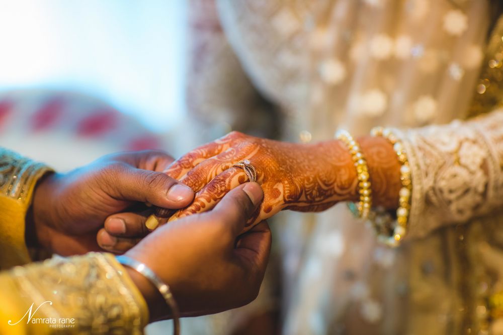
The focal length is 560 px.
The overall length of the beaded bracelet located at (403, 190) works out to 7.8 centimetres.
